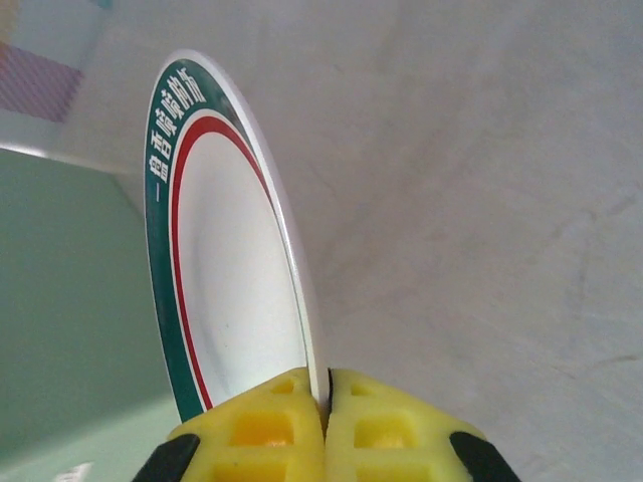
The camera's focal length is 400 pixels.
- true distance the surface at (x=132, y=131) to the surface at (x=558, y=276): 44cm
- true distance the surface at (x=474, y=118) to the surface at (x=51, y=48): 51cm
- true distance the surface at (x=87, y=326) to the surface at (x=489, y=392): 26cm
